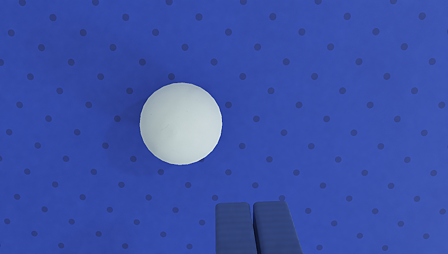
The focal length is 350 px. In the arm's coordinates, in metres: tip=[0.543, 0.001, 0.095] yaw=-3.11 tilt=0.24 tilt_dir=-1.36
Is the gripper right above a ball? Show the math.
Ball: at (180, 123)
Going straight down, the gripper lands at: (242, 156)
Error right in the image ≈ -0.028 m
Error up in the image ≈ 0.027 m
Image right, in the arm's axes = (cos(yaw), sin(yaw)) = (cos(-3.11), sin(-3.11)) = (-1.000, -0.032)
Image up, in the arm's axes = (-sin(yaw), cos(yaw)) = (0.032, -1.000)
Move = error right × image right + error up × image up = -0.028 × (-1.000, -0.032) + 0.027 × (0.032, -1.000) = (0.029, -0.026) m
Goal = tip + move = (0.543, 0.001) + (0.029, -0.026) = (0.572, -0.025) m
Distance to move = √(0.029² + (-0.026)²) = 0.039 m
Lined up (within 0.02 m)? 0.039 ≥ 0.02, so no
